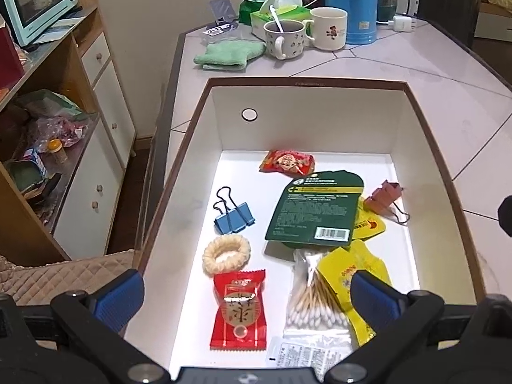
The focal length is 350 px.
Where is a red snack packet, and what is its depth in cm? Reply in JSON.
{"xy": [287, 163], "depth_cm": 43.5}
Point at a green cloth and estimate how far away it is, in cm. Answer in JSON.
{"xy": [228, 54], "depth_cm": 66.4}
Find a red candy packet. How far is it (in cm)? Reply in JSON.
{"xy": [239, 312], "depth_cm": 30.3}
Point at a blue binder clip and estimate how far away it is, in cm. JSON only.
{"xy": [233, 213], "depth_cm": 38.8}
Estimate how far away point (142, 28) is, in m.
1.28
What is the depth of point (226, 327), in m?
0.30
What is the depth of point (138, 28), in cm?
127.7
